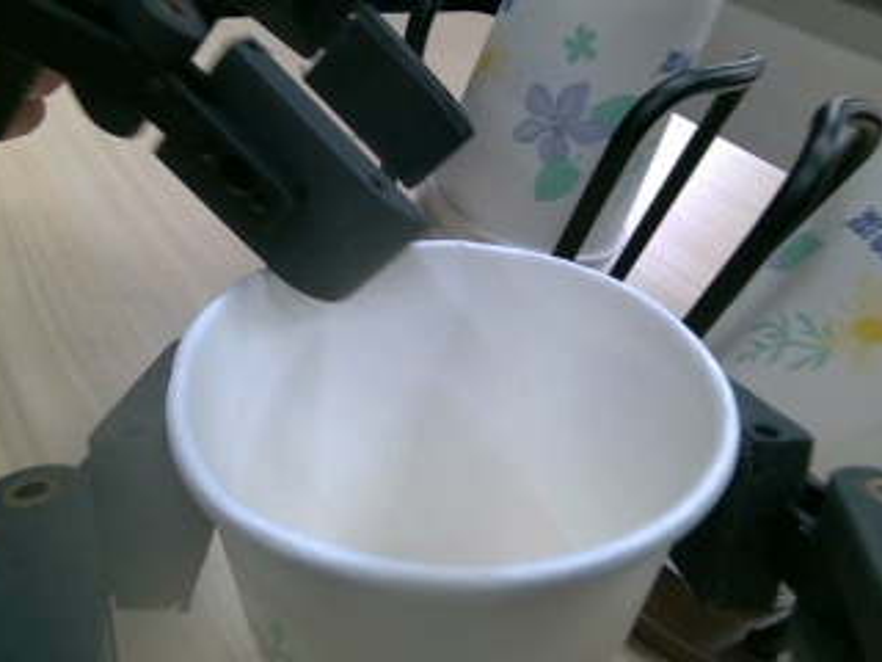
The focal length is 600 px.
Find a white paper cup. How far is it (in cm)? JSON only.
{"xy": [461, 401], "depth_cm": 10.3}
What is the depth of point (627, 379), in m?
0.085
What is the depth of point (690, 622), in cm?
16.7
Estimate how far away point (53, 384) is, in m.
0.195
